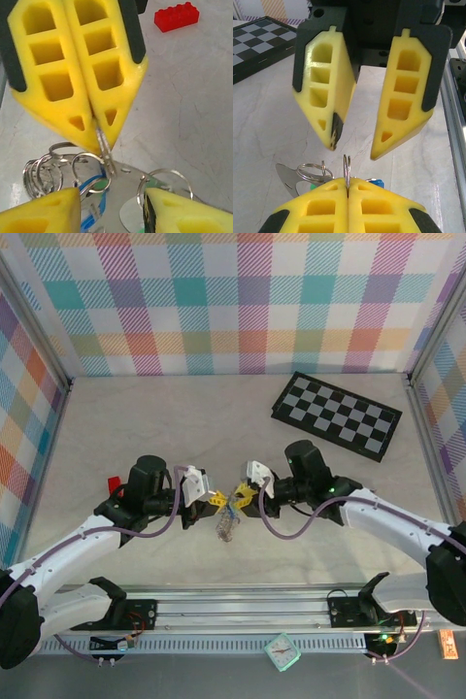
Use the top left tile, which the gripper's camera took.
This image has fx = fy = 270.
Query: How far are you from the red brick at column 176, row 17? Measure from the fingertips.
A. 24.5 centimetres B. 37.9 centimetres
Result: B.
